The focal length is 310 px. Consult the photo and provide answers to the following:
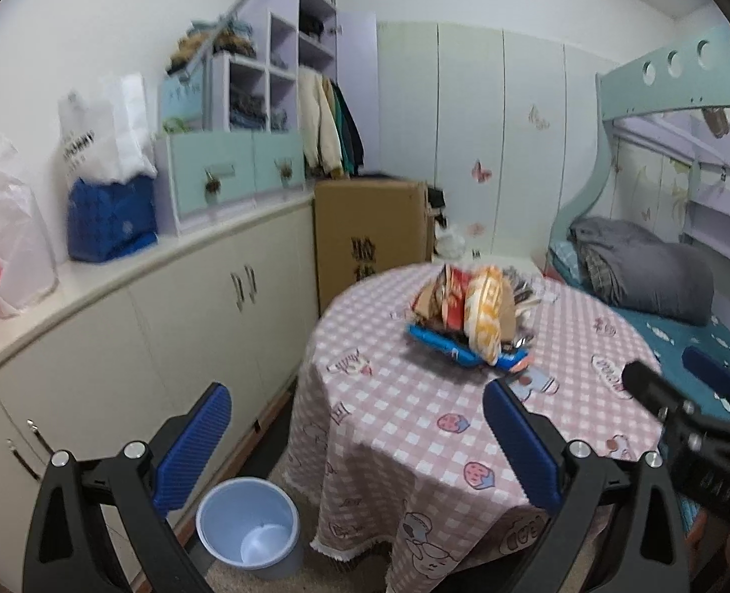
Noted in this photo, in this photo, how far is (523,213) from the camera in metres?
1.659

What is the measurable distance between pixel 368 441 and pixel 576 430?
0.222 metres

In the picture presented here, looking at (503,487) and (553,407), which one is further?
(553,407)

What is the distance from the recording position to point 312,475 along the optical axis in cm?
54.1

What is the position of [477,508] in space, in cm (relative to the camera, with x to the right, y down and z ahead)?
(9.7, 17.9, 20.2)

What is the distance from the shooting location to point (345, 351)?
0.391 meters

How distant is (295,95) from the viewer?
1.171 m

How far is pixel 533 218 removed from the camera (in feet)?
5.424

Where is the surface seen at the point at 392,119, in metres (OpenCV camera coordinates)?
(0.171, -1.069, 1.633)

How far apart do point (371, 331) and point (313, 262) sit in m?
0.982

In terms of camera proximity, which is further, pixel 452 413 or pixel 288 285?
pixel 288 285

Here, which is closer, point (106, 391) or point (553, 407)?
point (553, 407)

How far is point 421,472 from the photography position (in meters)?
0.229

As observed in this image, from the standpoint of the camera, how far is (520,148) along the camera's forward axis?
1500 mm

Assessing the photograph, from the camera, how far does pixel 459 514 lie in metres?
0.210

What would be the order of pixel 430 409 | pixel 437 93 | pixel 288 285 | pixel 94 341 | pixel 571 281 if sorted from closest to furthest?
1. pixel 430 409
2. pixel 94 341
3. pixel 288 285
4. pixel 571 281
5. pixel 437 93

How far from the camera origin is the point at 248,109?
0.902m

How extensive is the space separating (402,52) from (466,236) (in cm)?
124.2

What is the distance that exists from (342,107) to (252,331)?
3.989 ft

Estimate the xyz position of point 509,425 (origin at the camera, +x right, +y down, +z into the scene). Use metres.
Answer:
(0.048, 0.043, 0.087)

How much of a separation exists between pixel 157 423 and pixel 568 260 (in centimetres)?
194.6

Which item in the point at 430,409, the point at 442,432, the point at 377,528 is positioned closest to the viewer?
the point at 442,432

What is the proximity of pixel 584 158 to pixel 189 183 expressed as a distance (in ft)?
6.642
